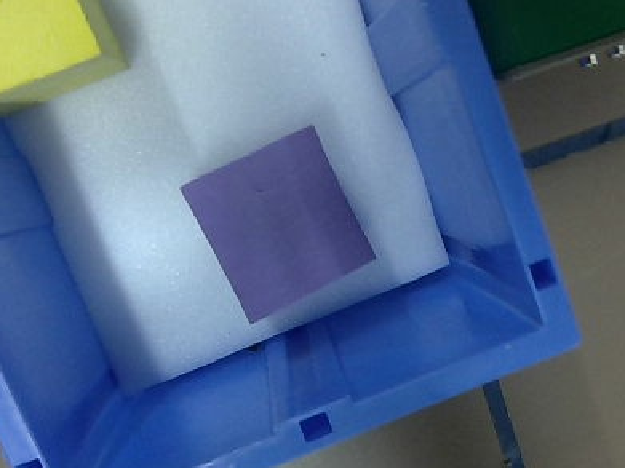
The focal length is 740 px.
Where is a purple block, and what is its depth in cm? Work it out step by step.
Position in the image: (275, 216)
Opposite edges: (246, 156), (314, 291)
Apparent span = √((314 - 246)² + (291 - 156)²) = 151 px
Actual span ≈ 6.3 cm
Depth = focal length × actual span / apparent span = 740 × 6.3 / 151 = 30.9 cm
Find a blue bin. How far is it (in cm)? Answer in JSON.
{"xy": [101, 459], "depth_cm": 29.7}
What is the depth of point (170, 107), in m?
0.343
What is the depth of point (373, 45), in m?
0.347
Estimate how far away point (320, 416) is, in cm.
26.4
